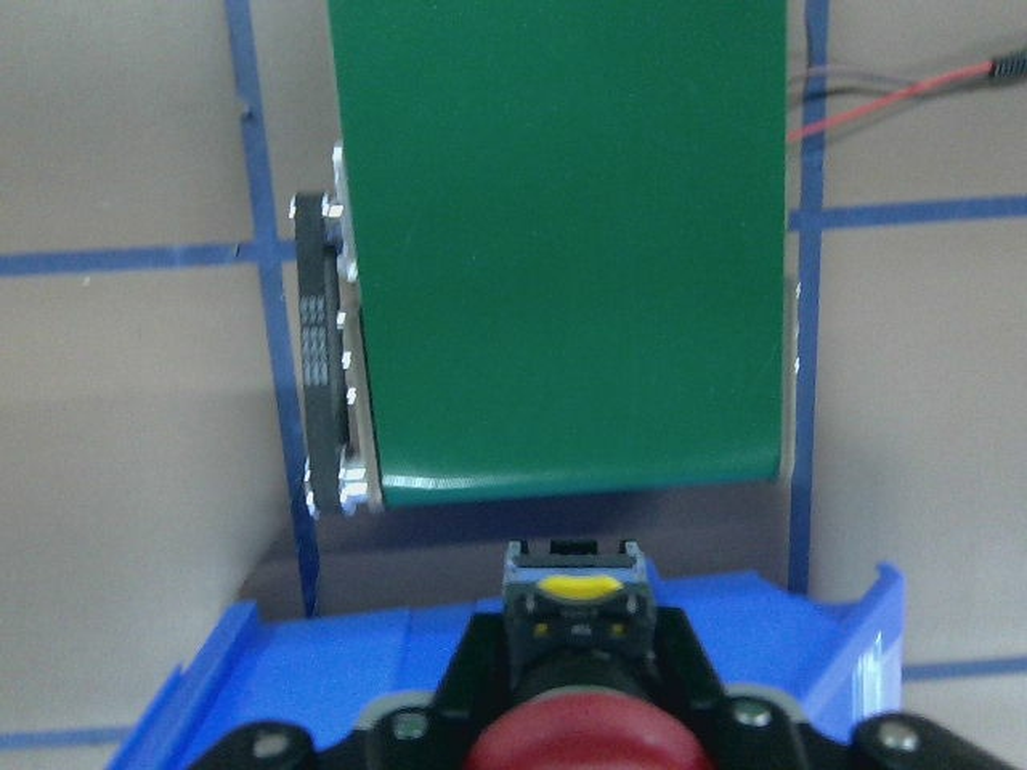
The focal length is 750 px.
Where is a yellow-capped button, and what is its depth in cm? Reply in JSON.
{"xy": [565, 586], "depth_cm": 14.3}
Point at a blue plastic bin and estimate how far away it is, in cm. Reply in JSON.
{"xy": [305, 672], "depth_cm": 31.2}
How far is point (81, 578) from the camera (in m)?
0.35
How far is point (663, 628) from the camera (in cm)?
14.5
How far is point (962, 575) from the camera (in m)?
0.37
